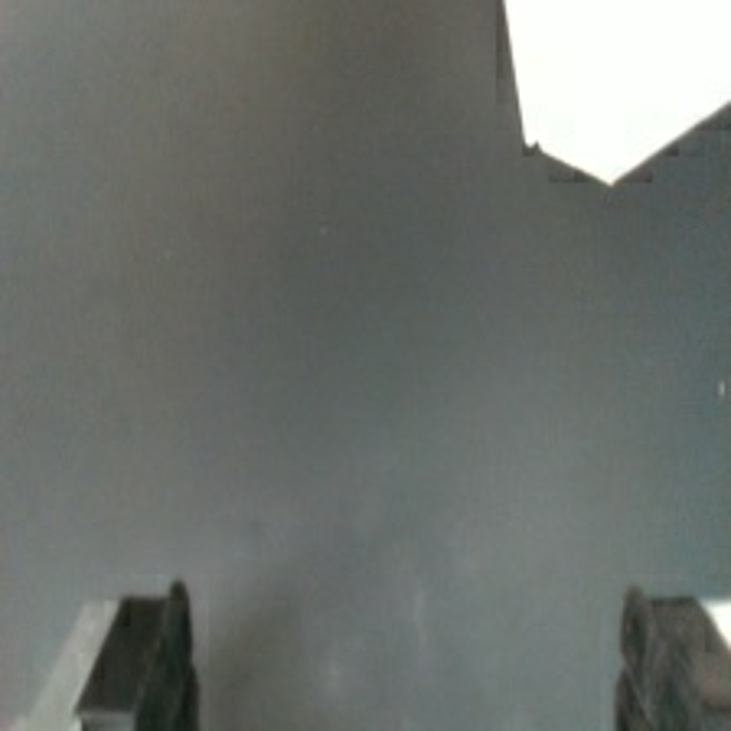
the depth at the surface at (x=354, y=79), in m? 0.139 m
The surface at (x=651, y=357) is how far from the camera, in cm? 16.6 cm
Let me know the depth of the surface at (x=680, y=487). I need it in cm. 17.7 cm
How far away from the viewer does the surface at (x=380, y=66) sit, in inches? 5.5 in
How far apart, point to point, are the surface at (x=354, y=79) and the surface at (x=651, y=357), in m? 0.107 m
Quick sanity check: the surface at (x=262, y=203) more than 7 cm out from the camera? yes
